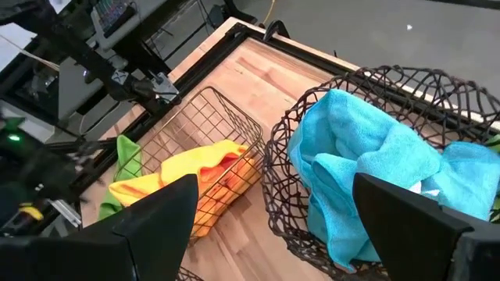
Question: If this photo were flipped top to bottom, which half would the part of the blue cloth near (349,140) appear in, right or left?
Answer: right

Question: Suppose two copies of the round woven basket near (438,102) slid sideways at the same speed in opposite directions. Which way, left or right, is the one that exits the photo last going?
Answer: left

